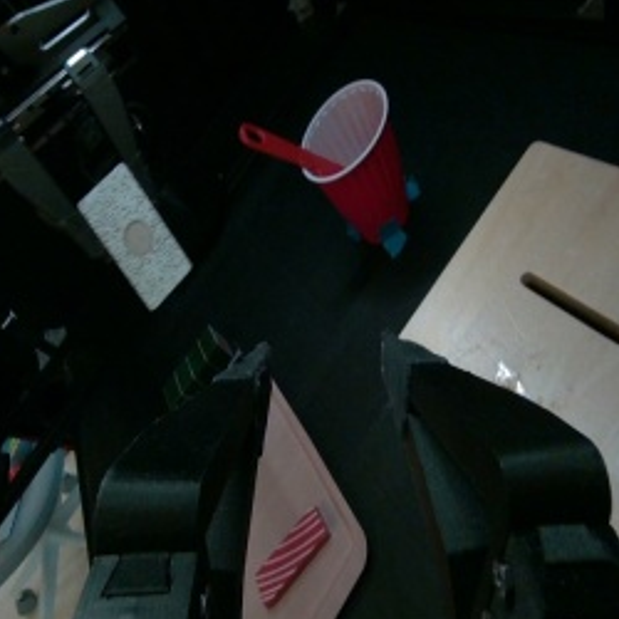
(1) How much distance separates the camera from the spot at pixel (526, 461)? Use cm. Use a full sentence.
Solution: The distance from the camera to the spot at pixel (526, 461) is 7.5 cm.
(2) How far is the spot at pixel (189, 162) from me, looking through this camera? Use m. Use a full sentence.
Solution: The camera sees the spot at pixel (189, 162) at a depth of 0.774 m.
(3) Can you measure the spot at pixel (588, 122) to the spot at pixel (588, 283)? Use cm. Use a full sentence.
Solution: The distance from the spot at pixel (588, 122) to the spot at pixel (588, 283) is 24.0 cm.
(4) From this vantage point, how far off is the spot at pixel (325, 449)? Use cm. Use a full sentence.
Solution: The estimated depth of the spot at pixel (325, 449) from the camera is 39.9 cm.
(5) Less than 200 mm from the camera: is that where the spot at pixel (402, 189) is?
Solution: no
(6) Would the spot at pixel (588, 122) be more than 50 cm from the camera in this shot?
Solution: no
